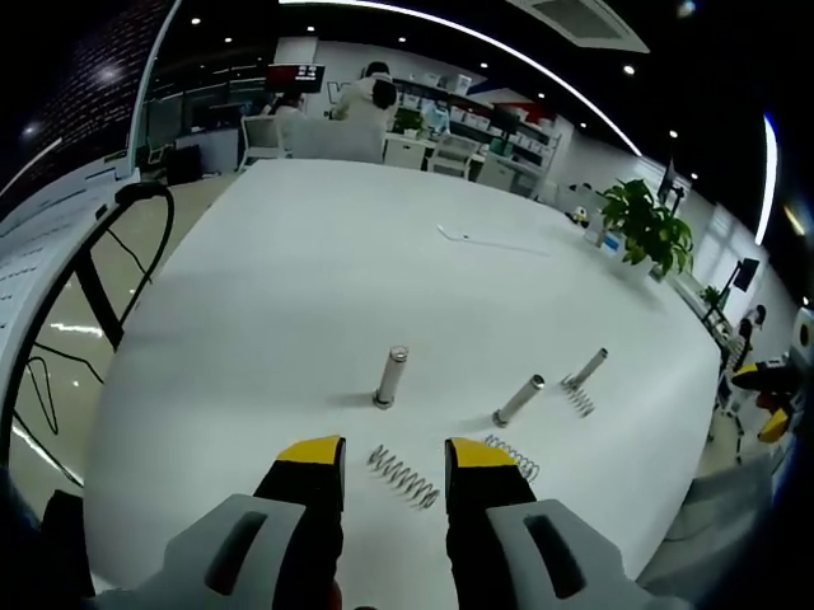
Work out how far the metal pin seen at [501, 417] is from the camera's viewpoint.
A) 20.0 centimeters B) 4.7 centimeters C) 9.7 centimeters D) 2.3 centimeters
A)
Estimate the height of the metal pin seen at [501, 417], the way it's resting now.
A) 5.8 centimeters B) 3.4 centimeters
A)
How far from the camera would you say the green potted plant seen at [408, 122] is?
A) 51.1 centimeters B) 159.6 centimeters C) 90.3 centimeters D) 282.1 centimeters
D)
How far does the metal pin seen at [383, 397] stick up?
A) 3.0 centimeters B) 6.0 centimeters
B)
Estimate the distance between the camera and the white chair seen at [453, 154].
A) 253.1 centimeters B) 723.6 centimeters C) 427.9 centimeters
A)
